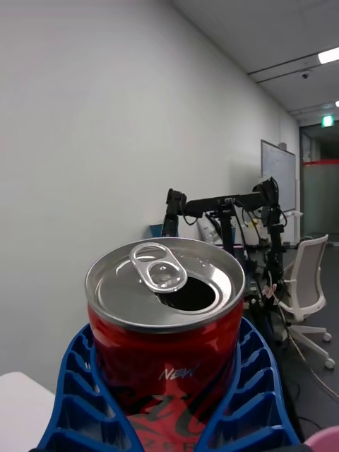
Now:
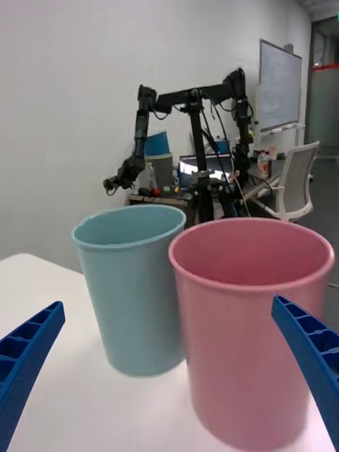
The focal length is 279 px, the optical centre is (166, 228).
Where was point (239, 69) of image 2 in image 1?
[272, 179]
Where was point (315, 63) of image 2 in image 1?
[304, 159]
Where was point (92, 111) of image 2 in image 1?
[106, 199]
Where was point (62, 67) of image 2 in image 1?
[82, 158]
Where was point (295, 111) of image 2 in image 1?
[293, 200]
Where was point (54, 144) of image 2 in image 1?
[64, 230]
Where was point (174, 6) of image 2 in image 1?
[186, 110]
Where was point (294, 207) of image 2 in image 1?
[307, 302]
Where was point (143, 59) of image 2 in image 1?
[157, 153]
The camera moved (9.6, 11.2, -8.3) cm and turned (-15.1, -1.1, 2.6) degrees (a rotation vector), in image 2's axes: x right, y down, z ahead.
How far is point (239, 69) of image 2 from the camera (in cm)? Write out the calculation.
In image 1: (272, 179)
Lens distortion: small
Without the rotation = (272, 179) rotated by (15.1, 1.1, -2.6) degrees = (284, 91)
Parallax in x = 284 - 239 = 45 px
Pixels from centre = 284 - 166 = 118 px
Depth = (focal length * move right - pixels from centre * move ahead) / parallax = (279 * 9.6 - 118 * (-8.3)) / 45 = (2678.4 - (-979.4)) / 45 = 3657.8 / 45 = 81.3 cm
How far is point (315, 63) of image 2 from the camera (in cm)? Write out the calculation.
In image 1: (304, 159)
Lens distortion: small
Without the rotation = (304, 159) rotated by (15.1, 1.1, -2.6) degrees = (322, 65)
Parallax in x = 322 - 315 = 7 px, too small to triangulate
Estimated depth: about 575.0 cm
